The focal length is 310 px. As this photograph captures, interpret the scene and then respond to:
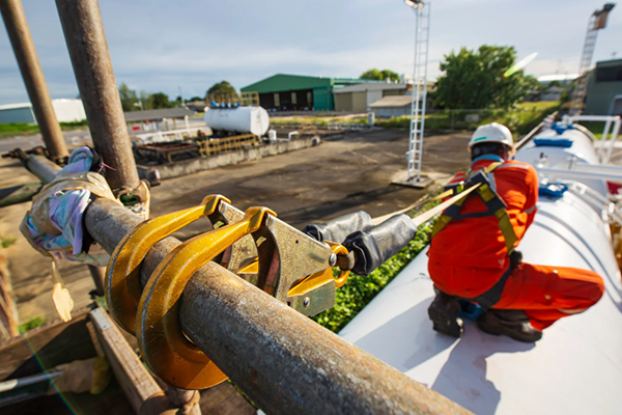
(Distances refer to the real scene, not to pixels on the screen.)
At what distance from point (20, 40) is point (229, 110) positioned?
18419mm

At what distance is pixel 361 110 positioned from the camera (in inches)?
2000

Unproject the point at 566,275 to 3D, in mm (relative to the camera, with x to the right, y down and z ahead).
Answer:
(2151, 572, 2611)

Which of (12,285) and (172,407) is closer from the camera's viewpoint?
(172,407)

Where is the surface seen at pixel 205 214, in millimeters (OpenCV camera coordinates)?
(-337, 22, 993)

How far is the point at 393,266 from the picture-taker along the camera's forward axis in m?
5.30

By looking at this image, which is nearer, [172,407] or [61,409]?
[172,407]

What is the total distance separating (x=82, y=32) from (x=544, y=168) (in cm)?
669

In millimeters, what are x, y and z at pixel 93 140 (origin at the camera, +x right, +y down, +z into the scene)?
(-1385, -426, 1979)

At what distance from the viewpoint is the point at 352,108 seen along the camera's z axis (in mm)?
51781

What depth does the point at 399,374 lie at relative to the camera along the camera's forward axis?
19.7 inches

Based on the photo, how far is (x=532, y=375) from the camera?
2.41m

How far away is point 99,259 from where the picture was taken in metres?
1.82

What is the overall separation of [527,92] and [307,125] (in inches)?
808

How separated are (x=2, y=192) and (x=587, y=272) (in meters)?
4.89

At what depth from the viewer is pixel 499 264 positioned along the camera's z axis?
2.60 meters

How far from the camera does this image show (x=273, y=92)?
6769 centimetres

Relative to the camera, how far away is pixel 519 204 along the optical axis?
278 centimetres

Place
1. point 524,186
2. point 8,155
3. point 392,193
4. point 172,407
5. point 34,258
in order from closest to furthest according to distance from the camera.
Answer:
point 172,407, point 524,186, point 8,155, point 34,258, point 392,193

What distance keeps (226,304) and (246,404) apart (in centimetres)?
226

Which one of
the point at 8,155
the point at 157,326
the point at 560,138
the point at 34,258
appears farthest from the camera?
the point at 560,138

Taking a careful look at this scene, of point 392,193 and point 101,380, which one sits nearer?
point 101,380

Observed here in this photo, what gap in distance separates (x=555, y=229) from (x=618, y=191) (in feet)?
29.7
